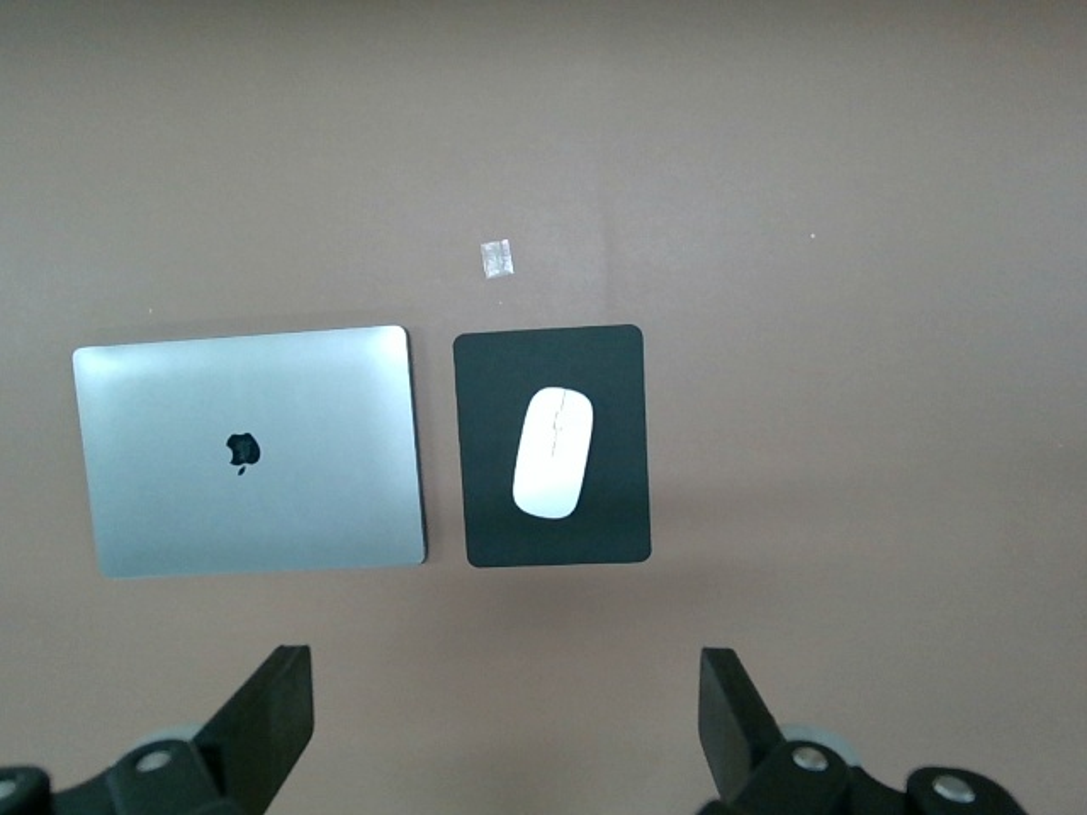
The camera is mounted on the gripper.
Could you tell me how long the white oval mouse at (554,454) is in the real world? No need to be exact. Answer in a sentence.

It's 11 cm long.

the white oval mouse at (554,454), width
No need to be exact. Tell me briefly.

Probably around 6 cm.

What's the camera's distance to the white oval mouse at (554,454)? No need to be exact. Tell me briefly.

About 56 cm.

From where this photo was taken, how far away is the closed silver laptop at (247,447)? No need to be exact. Tell me briefly.

Somewhere near 58 cm.

